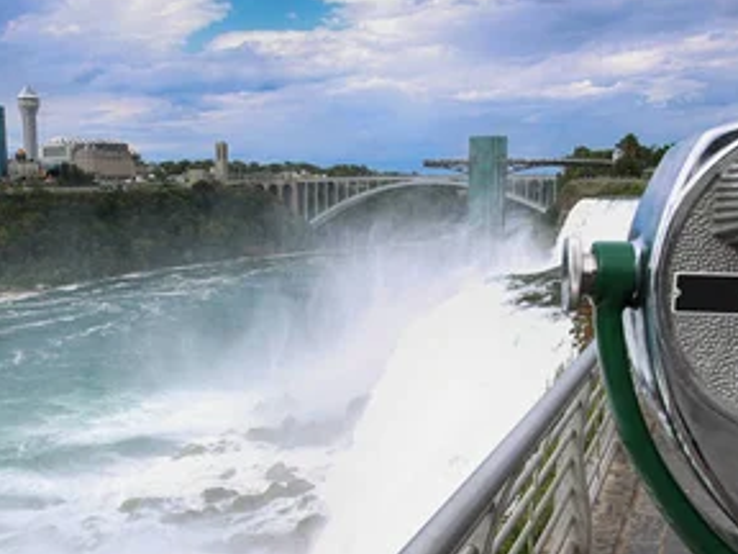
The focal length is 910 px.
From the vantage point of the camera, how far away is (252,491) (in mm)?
17189

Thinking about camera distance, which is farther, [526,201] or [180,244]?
[180,244]

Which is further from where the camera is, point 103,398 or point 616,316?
point 103,398

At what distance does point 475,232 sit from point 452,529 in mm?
47864

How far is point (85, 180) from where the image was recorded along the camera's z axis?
254 ft

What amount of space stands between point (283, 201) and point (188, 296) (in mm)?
17136

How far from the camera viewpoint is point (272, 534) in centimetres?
1474

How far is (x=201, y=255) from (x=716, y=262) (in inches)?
2361

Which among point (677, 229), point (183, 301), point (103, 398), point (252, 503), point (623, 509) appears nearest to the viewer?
point (677, 229)

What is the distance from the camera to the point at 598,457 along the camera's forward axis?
139 inches

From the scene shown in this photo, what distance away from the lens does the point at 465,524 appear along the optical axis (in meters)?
1.41

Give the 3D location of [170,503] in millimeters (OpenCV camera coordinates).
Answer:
(-3803, 4336, 16918)

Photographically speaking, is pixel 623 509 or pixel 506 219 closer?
pixel 623 509

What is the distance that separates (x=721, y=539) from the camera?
1.07 meters

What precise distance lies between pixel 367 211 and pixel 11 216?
2378 cm

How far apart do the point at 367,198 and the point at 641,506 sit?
5178 centimetres

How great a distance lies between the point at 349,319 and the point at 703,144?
129 ft

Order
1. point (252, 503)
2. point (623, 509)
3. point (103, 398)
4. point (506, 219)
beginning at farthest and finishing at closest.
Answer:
point (506, 219)
point (103, 398)
point (252, 503)
point (623, 509)

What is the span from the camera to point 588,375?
2.57 meters

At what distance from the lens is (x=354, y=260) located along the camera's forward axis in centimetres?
5776

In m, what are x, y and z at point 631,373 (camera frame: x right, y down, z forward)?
(0.31, 0.12, 1.11)

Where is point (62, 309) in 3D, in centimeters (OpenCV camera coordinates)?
(-1459, 153, 4268)

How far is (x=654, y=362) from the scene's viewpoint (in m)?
1.05
